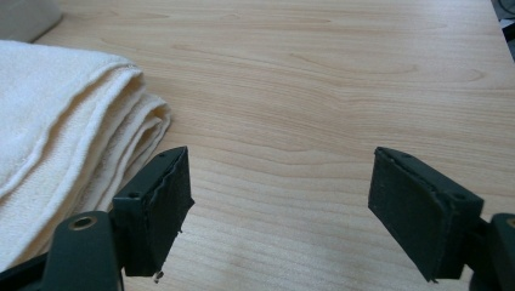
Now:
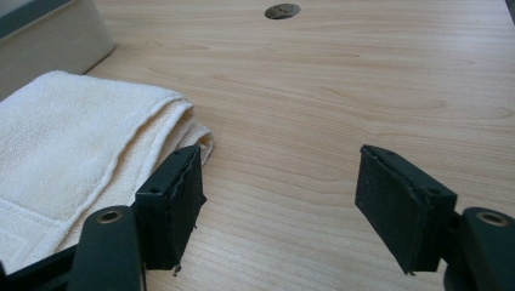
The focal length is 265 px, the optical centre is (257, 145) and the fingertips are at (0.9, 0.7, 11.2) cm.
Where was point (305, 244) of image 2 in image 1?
[270, 219]
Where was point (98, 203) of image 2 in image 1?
[25, 185]
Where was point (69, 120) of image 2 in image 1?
out of view
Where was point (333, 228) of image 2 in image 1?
[300, 201]
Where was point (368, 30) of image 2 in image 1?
out of view
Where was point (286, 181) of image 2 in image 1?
[250, 153]
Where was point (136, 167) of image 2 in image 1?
[72, 142]
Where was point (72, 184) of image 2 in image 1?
out of view
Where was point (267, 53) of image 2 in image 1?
[233, 21]
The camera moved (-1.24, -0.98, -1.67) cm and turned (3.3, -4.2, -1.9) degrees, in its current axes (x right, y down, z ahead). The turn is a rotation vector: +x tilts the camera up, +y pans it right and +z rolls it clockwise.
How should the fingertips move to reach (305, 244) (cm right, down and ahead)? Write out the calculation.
In image 1: (270, 219)
Lens distortion: small
Without the rotation = (270, 219) rotated by (-3.3, 4.2, 1.9) degrees = (287, 237)
Parallax in x = 287 - 305 = -18 px
Pixels from centre = 287 - 257 = 30 px
Depth = (focal length × move right - pixels from centre × move ahead) / parallax = (265 × (-1.24) - 30 × (-1.67)) / (-18) = (-328.6 - (-50.1)) / (-18) = -278.5 / (-18) = 15.5 cm
Right of the camera = (x - centre x) × depth / focal length = (305 - 257) × 15.5 / 265 = 2.8 cm
Down from the camera = (y - centre y) × depth / focal length = (244 - 145) × 15.5 / 265 = 5.8 cm
From the fingertips = (right, down, depth) - fingertips = (2.8, 5.8, 15.5) - (0.9, 0.7, 11.2) = (1.9, 5.1, 4.3) cm
Between the fingers? no
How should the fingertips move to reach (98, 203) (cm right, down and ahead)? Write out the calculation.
In image 1: (25, 185)
Lens distortion: small
Without the rotation = (25, 185) rotated by (-3.3, 4.2, 1.9) degrees = (54, 191)
Parallax in x = 54 - 98 = -44 px
Pixels from centre = 54 - 257 = -203 px
Depth = (focal length × move right - pixels from centre × move ahead) / parallax = (265 × (-1.24) - (-203) × (-1.67)) / (-44) = (-328.6 - 339.01) / (-44) = -667.61 / (-44) = 15.2 cm
Right of the camera = (x - centre x) × depth / focal length = (98 - 257) × 15.2 / 265 = -9.1 cm
Down from the camera = (y - centre y) × depth / focal length = (203 - 145) × 15.2 / 265 = 3.3 cm
From the fingertips = (right, down, depth) - fingertips = (-9.1, 3.3, 15.2) - (0.9, 0.7, 11.2) = (-10.0, 2.6, 4.0) cm
Between the fingers? no
